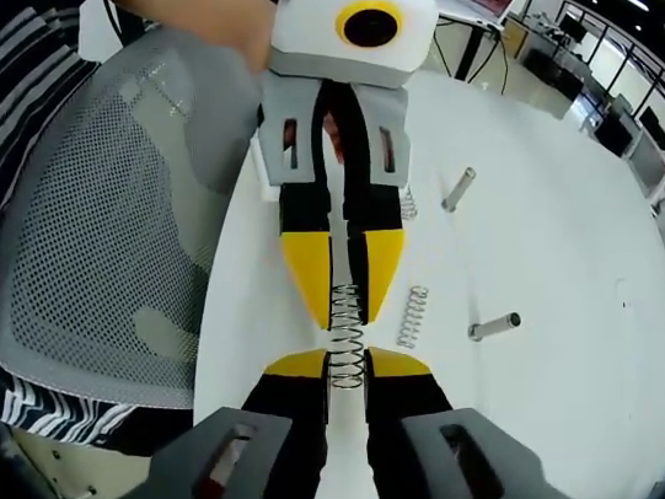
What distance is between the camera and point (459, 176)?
28.0 cm

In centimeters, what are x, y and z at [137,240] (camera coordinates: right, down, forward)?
(-16.9, -0.6, 17.8)

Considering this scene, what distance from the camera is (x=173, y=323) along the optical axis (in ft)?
0.64

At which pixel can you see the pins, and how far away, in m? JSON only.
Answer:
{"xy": [460, 188], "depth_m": 0.225}

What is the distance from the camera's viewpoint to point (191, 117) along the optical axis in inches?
9.08

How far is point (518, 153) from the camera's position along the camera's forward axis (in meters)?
0.32

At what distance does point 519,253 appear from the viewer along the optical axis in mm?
238

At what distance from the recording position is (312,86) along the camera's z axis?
112mm

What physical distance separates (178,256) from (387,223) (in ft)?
0.66

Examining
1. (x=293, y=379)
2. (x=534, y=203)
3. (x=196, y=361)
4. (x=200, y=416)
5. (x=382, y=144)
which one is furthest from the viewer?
(x=534, y=203)

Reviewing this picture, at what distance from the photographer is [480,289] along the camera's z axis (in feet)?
0.71

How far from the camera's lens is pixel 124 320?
0.493ft

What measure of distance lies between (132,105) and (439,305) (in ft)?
1.11

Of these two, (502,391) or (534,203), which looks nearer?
(502,391)

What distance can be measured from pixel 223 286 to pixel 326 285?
12.8 centimetres

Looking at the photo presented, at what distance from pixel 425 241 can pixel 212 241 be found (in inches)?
8.57

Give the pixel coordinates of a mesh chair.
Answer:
(121, 230)

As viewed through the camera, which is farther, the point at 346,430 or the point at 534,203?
the point at 534,203

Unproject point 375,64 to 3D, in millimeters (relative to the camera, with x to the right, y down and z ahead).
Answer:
(20, -86, 98)
